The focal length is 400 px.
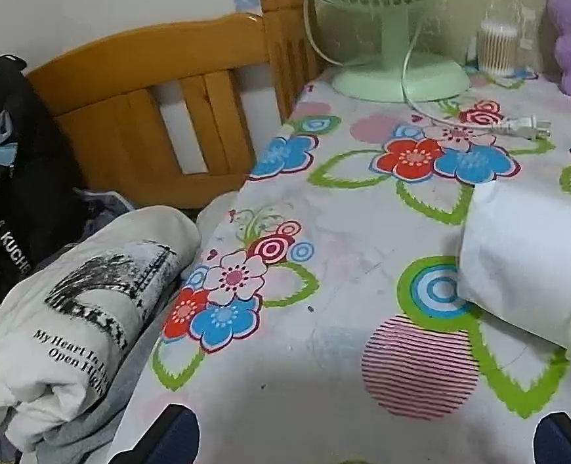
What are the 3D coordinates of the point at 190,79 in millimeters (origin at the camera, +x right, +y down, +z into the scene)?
(-167, -258, 635)

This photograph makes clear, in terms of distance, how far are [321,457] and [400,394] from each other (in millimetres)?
47

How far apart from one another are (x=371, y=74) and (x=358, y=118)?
95 mm

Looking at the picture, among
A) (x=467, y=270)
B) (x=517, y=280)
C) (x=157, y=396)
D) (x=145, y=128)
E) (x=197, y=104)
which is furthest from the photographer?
(x=145, y=128)

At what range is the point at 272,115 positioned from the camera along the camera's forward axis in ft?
2.191

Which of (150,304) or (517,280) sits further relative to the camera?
(150,304)

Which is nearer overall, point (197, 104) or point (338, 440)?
point (338, 440)

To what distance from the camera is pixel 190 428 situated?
0.343 ft

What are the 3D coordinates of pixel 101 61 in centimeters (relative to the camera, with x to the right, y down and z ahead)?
(-34.5, -31.7, 63.8)

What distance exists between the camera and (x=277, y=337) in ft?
0.694

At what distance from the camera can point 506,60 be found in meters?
0.467

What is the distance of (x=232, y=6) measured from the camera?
1.858ft

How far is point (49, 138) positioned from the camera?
2.263 ft

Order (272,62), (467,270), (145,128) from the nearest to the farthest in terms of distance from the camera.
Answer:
1. (467,270)
2. (272,62)
3. (145,128)

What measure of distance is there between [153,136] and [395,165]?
1.817 ft

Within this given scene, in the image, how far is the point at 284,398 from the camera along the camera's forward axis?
7.12 inches

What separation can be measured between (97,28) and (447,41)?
0.605m

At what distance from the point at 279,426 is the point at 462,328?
10.5cm

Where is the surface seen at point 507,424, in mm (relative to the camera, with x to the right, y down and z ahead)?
(96, 84, 143)

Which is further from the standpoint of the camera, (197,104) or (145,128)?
(145,128)

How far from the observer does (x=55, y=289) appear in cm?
41.5

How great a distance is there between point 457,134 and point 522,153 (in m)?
0.065

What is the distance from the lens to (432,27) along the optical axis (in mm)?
517
